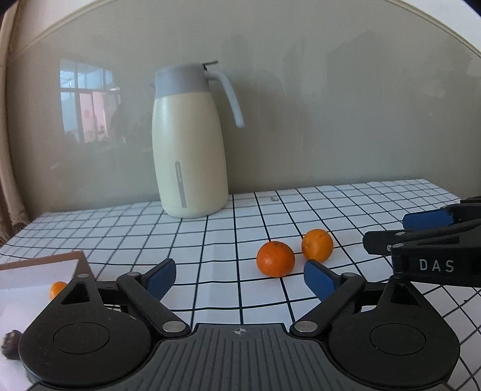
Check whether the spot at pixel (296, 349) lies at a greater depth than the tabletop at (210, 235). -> No
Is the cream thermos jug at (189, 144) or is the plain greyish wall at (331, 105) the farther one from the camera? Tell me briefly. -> The more distant is the plain greyish wall.
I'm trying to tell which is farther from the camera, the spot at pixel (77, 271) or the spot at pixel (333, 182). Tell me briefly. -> the spot at pixel (333, 182)
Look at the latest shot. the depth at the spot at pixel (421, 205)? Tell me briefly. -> Its depth is about 14.2 inches.
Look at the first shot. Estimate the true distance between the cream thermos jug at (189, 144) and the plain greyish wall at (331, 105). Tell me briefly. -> Somewhere around 13.0 inches.
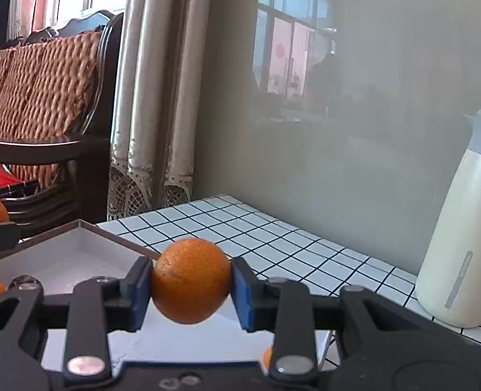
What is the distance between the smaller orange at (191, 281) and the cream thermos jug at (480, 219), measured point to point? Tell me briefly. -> About 15.4 inches apart.
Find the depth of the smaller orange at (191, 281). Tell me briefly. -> Roughly 4.7 inches from the viewpoint.
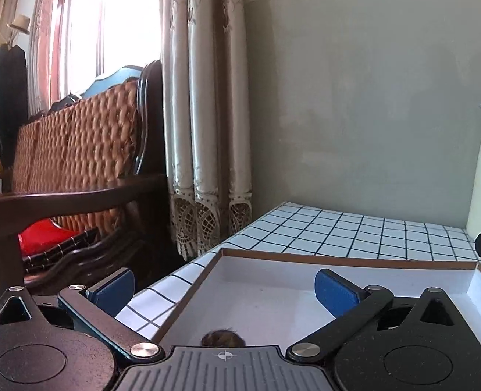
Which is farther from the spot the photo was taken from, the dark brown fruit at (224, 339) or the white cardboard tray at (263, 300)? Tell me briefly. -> My answer is the white cardboard tray.
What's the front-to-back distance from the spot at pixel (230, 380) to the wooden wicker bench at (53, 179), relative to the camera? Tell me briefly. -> The wooden wicker bench at (53, 179) sits 36.5 inches further back.
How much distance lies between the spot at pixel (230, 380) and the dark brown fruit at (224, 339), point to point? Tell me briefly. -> Estimated: 6.5 inches.
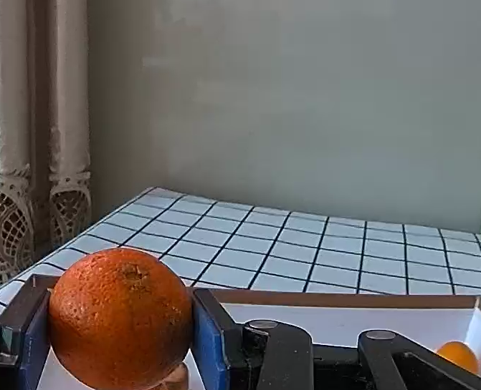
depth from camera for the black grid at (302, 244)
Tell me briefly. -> Looks like 22.4 inches.
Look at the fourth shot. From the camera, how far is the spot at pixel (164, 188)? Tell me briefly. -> Depth: 28.5 inches.
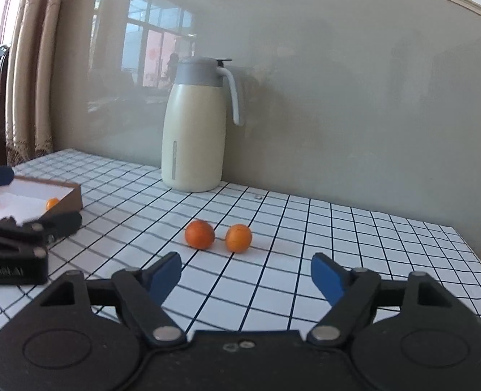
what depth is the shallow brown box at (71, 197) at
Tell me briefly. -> 15.1 inches.
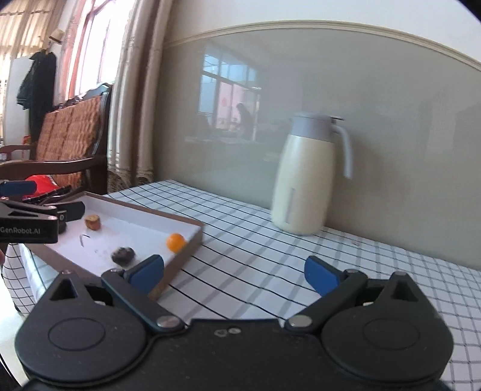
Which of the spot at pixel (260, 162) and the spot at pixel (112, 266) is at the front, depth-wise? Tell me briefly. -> The spot at pixel (112, 266) is the nearer one.
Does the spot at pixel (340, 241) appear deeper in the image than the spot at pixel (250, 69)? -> No
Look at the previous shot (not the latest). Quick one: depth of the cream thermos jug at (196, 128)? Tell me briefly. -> About 19.8 inches.
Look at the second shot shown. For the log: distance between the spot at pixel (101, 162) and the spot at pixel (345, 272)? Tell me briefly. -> Roughly 24.4 inches.
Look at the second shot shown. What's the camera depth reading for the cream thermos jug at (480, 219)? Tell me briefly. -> Approximately 14.0 inches.
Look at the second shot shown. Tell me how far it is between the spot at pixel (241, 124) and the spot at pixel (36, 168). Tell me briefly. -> My estimate is 24.8 inches.
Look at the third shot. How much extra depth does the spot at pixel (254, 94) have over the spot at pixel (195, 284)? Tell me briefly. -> 16.5 inches more distance.
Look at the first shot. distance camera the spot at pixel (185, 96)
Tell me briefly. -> Close to 12.8 inches.
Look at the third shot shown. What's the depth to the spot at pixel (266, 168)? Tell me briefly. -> Estimated at 27.2 inches.
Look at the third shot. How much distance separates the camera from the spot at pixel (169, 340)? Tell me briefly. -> About 7.4 inches from the camera.
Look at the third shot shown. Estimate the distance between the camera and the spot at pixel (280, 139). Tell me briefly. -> The camera is 25.9 inches from the spot at pixel (280, 139).
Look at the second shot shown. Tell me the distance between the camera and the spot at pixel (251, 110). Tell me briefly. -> 27.8 inches or so.
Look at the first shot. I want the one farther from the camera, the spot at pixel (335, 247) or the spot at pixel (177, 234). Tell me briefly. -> The spot at pixel (177, 234).
